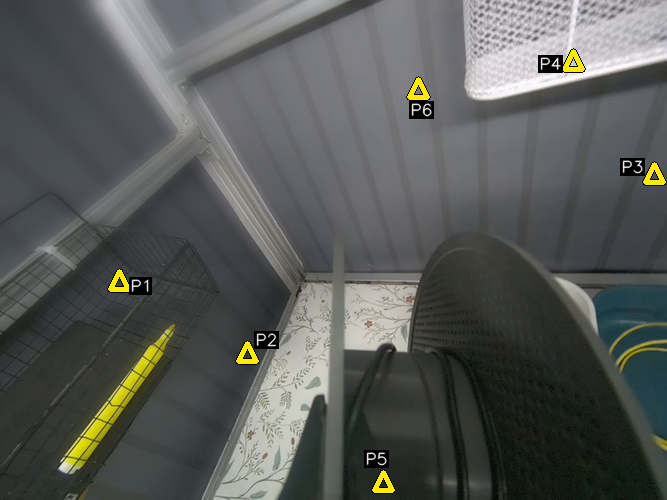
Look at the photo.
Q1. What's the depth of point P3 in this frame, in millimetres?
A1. Its depth is about 348 mm.

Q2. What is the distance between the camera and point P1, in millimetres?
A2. Approximately 379 mm.

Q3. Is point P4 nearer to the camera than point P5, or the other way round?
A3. Point P5 is nearer the lens.

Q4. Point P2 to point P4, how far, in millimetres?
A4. Best guess: 624 mm.

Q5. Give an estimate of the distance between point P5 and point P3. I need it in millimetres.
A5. Best guess: 503 mm.

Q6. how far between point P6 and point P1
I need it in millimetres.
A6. 462 mm or so.

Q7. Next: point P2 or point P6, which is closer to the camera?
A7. That's point P6.

